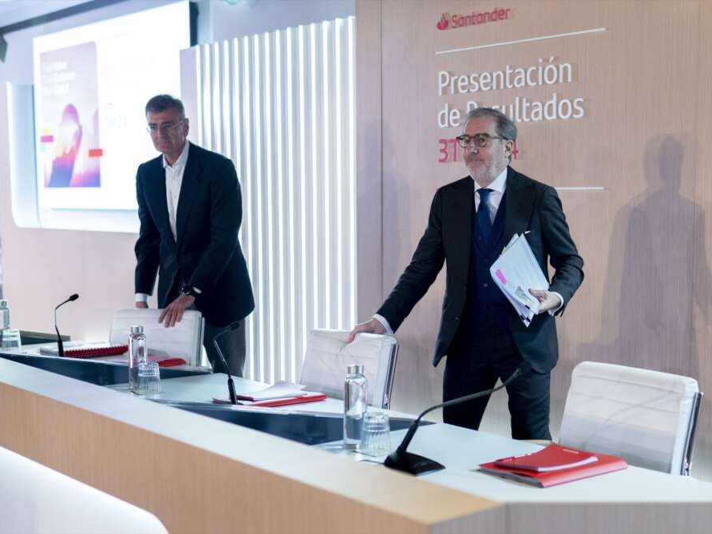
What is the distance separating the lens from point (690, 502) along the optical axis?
1848 millimetres

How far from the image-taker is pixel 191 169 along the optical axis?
14.8 ft

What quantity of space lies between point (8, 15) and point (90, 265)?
8.92ft

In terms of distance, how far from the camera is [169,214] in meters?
4.64

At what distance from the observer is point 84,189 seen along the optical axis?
26.1 feet

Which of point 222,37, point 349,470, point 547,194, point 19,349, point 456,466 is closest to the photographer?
point 349,470

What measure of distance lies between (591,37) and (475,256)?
1.40 metres

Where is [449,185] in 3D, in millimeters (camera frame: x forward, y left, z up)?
(3502, -362, 316)

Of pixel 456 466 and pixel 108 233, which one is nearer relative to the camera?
pixel 456 466

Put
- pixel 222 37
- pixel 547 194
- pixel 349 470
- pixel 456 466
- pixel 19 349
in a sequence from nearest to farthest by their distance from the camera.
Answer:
1. pixel 349 470
2. pixel 456 466
3. pixel 547 194
4. pixel 19 349
5. pixel 222 37

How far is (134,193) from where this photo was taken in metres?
7.41

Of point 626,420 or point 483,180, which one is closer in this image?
point 626,420

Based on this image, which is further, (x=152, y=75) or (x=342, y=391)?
(x=152, y=75)

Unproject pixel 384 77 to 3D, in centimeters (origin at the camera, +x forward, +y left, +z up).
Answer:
(506, -16, 105)

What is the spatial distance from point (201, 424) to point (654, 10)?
297cm

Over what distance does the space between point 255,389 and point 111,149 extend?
4755 mm

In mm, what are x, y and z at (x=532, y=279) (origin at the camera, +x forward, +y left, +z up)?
(3126, -608, -41)

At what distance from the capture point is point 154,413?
6.35 ft

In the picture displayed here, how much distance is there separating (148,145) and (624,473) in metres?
5.64

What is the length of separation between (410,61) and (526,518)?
12.5ft

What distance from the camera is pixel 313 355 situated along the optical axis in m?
3.64

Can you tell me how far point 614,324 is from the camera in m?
4.14

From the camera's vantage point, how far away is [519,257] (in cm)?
310
